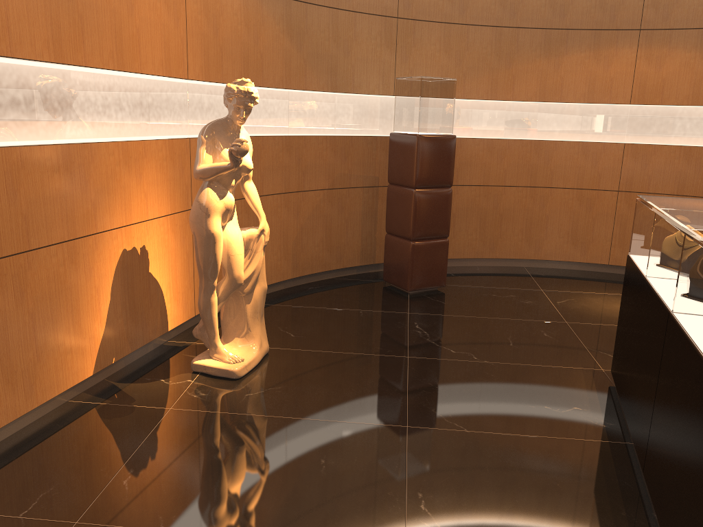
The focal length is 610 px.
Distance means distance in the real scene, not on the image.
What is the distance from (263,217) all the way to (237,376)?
1034 millimetres

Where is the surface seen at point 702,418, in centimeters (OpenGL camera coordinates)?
(120, -53, -208)

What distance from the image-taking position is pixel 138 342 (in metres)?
4.00

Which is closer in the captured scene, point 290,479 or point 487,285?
point 290,479

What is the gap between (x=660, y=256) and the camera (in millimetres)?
2974

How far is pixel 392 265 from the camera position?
5.94 meters

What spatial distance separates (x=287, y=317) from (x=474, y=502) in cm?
266

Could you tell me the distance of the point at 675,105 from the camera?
630 cm

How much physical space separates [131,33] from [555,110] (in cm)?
462

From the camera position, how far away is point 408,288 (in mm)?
5771

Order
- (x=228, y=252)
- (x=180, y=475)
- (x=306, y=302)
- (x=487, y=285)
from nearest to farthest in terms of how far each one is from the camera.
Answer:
(x=180, y=475), (x=228, y=252), (x=306, y=302), (x=487, y=285)

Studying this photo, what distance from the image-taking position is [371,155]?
6.22 meters

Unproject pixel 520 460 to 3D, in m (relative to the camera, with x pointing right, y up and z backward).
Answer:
(0.84, -0.98, -3.03)

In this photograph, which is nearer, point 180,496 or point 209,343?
point 180,496

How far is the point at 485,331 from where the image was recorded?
16.0ft

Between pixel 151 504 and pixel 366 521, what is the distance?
3.01 feet

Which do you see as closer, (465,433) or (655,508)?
(655,508)

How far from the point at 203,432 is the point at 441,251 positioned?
3.27m

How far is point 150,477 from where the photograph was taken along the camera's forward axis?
9.16 ft

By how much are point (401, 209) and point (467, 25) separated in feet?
7.14

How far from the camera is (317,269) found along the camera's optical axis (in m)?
6.08

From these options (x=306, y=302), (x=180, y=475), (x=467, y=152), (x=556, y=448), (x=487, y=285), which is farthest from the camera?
(x=467, y=152)

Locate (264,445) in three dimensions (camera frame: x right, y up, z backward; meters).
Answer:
(-0.44, -0.92, -3.09)
